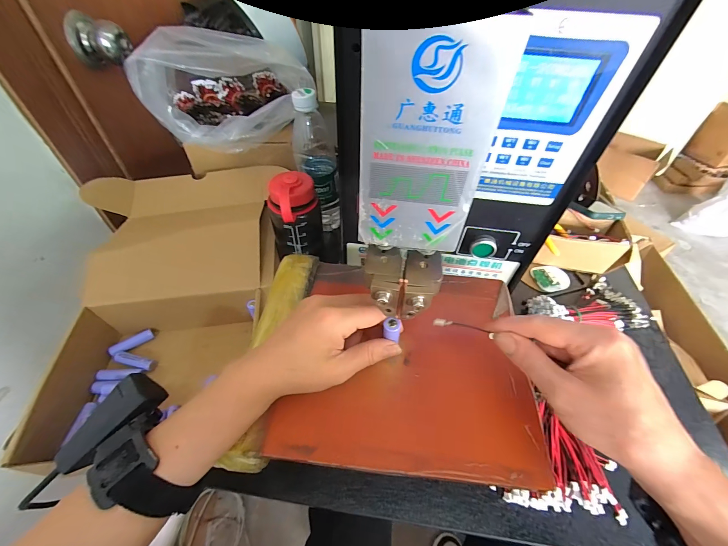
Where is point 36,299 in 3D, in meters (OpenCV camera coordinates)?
(-0.535, 0.043, 0.510)

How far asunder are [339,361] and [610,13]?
304 millimetres

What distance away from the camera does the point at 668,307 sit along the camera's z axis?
970 mm

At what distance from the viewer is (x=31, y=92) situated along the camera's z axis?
419mm

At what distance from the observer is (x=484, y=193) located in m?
0.319

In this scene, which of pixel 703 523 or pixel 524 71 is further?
pixel 524 71

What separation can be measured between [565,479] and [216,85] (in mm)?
760

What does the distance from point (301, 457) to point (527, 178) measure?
31.6cm

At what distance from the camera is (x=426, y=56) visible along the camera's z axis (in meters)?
0.135

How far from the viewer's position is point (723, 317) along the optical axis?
4.975 feet

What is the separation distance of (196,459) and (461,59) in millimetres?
281

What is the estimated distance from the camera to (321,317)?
23.7 centimetres

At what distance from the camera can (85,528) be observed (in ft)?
0.596

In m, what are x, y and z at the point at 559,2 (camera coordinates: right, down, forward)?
(0.128, -0.177, 0.204)

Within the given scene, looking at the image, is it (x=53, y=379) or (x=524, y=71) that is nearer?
(x=524, y=71)

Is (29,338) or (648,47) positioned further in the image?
(29,338)

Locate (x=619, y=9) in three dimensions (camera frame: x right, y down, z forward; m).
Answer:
(0.167, -0.172, 0.204)

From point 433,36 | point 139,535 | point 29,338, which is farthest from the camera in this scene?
point 29,338

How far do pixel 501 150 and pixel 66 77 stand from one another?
0.618 m

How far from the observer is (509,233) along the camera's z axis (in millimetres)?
360

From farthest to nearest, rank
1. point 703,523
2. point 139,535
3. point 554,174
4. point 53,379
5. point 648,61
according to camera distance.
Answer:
point 53,379
point 554,174
point 648,61
point 139,535
point 703,523

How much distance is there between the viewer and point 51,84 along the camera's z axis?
1.452 feet

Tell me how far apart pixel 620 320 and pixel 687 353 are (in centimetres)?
70.9
